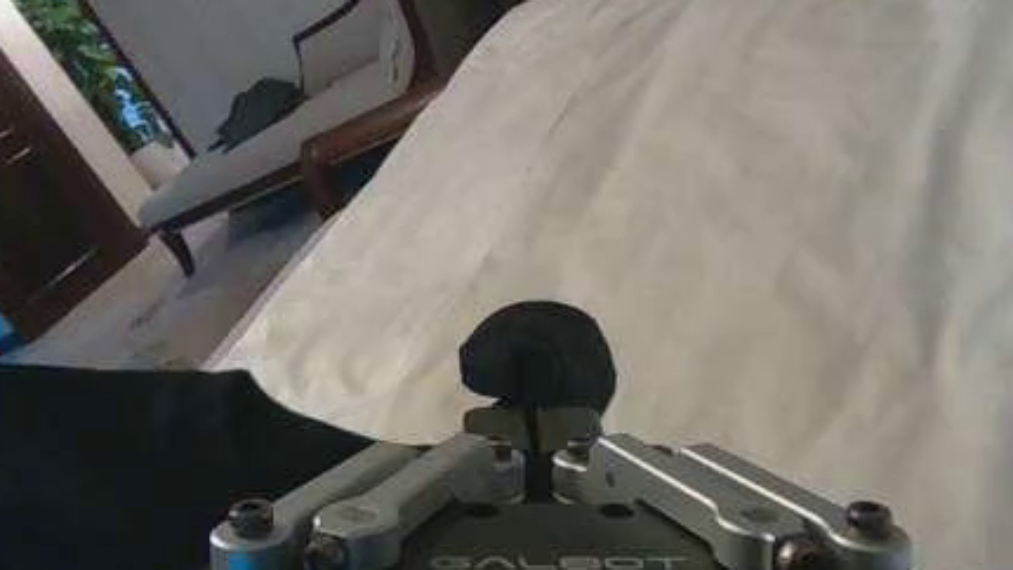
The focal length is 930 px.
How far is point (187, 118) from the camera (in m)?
4.588
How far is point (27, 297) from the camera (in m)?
4.744
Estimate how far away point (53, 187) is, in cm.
497.0
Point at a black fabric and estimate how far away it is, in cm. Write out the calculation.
Position in the image: (269, 100)
Edges: (216, 132), (295, 84)
Size in pixels = √((295 − 216)² + (132 − 84)²) = 92 px
Actual size ≈ 44.2 cm
Depth = focal length × actual size ÷ size in pixels = 930 × 44.2 ÷ 92 = 446.8 cm
